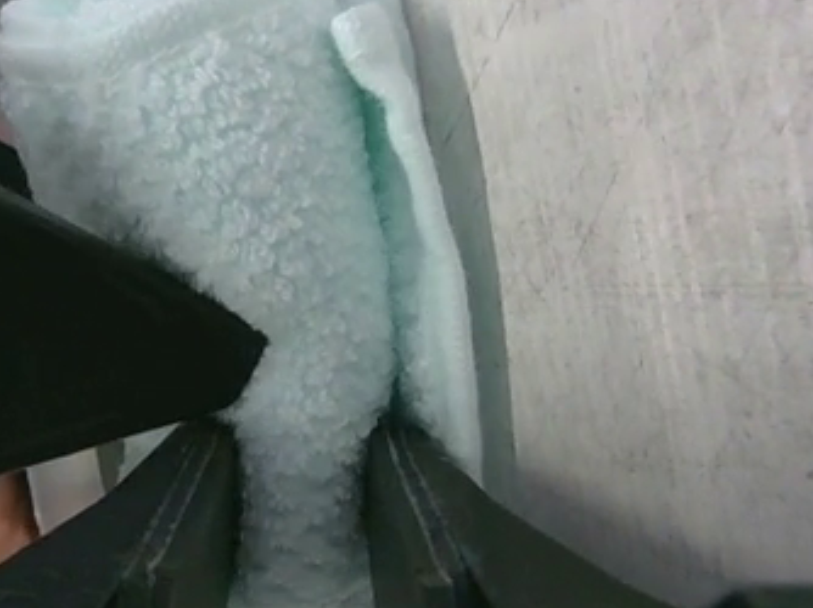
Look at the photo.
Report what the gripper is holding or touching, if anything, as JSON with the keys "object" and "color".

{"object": "towel", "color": "light blue"}

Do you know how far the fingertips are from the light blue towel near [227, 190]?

0.042 m

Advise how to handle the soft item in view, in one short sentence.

Pinch the fabric firmly between the fingers and lift it slowly so it doesn't slip or snag.

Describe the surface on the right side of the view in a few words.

Scratched, light grey flat surface

